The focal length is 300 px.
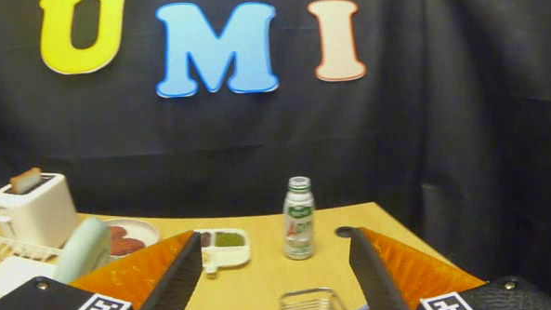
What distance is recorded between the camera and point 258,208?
896mm

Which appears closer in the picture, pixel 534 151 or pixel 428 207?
pixel 534 151

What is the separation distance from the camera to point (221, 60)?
31.46 inches

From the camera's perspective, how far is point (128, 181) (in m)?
0.785

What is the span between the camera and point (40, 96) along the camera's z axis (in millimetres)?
676

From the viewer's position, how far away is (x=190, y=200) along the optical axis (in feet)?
2.751

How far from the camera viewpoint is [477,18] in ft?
2.168

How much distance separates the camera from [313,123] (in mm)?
900

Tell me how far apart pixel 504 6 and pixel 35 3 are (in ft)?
4.614

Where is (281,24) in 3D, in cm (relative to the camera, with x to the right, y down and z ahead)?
(1.5, -43.9, 82.4)

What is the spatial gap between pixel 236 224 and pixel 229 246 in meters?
0.120

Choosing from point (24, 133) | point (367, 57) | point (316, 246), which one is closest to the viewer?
point (316, 246)

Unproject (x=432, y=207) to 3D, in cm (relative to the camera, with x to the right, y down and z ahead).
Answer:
(50.6, 21.0, 89.1)

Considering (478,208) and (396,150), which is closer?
(478,208)

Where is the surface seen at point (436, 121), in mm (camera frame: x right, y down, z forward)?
(517, -109, 880)

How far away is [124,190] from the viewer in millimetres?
786

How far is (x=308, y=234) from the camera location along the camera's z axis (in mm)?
546

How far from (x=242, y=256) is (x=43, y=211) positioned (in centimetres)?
41.5

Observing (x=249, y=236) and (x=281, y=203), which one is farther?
(x=281, y=203)

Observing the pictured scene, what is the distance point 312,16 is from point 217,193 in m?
0.674

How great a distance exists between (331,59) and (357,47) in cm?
10.7

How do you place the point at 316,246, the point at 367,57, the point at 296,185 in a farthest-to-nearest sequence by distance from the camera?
the point at 367,57, the point at 316,246, the point at 296,185

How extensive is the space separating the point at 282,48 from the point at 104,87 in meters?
0.528
